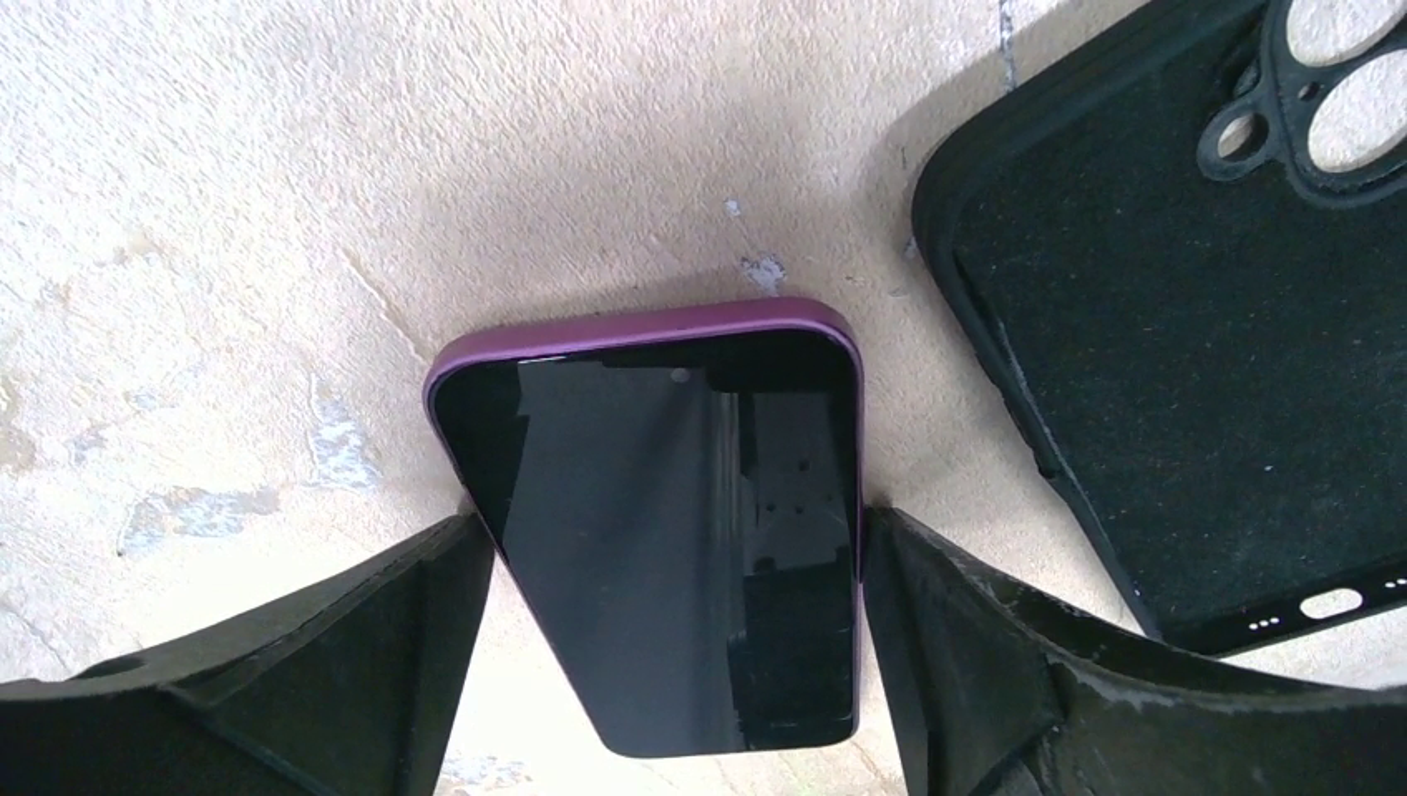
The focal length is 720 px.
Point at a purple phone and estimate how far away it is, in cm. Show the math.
Position in the image: (664, 548)
Edge pixels: (496, 545), (858, 518)
Apparent size = sqrt((858 - 496)**2 + (545 - 518)**2) = 363 px
Actual size ~ 7.0 cm
Depth = focal length * actual size / apparent size = 720 * 7.0 / 363 = 13.9 cm
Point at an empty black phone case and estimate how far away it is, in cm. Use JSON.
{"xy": [1162, 332], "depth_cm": 11.4}
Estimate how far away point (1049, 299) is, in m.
0.110
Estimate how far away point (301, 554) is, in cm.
15.3
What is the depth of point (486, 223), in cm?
10.5
